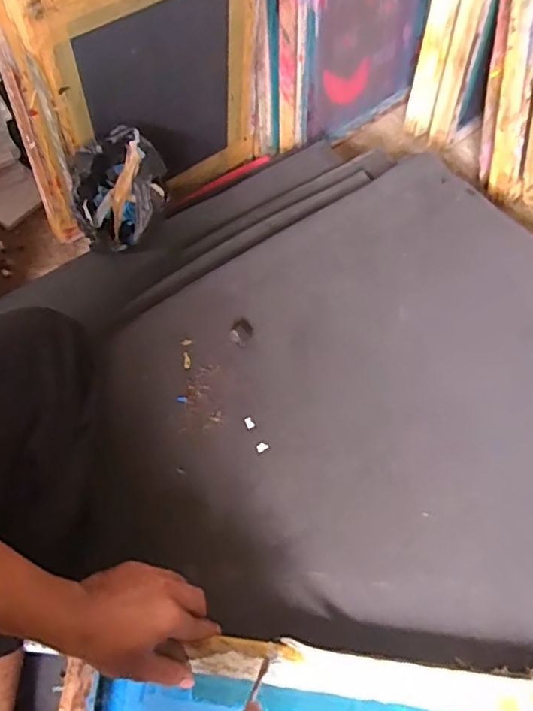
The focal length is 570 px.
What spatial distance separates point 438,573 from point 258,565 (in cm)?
19.3

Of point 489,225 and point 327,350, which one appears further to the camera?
point 489,225

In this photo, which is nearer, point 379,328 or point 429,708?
point 429,708

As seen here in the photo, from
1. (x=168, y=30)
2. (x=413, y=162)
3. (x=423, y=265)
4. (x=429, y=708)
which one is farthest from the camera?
(x=413, y=162)

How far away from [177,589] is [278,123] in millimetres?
767

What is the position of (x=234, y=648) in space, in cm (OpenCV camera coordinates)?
(-3.7, 27.7, 59.2)

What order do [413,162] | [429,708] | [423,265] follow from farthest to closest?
[413,162]
[423,265]
[429,708]

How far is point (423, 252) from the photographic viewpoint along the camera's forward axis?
0.831 m

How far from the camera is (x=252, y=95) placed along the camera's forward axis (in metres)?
0.915

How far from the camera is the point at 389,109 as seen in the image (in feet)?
3.700

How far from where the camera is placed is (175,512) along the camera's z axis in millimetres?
654

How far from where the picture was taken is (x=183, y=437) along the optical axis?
688 mm

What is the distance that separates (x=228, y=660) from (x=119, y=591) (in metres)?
0.128

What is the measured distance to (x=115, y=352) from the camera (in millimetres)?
691

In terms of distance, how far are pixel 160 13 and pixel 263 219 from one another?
12.57 inches

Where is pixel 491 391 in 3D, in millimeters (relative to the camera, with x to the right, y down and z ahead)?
(270, 37, 773)

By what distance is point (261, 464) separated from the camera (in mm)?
693

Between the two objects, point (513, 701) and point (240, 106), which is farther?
point (240, 106)

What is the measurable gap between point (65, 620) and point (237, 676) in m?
0.182

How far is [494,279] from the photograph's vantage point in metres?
0.824

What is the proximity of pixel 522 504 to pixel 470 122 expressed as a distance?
2.424 ft

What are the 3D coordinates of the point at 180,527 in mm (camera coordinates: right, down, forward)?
(-100, 185, 651)

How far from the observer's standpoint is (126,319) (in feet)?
2.334
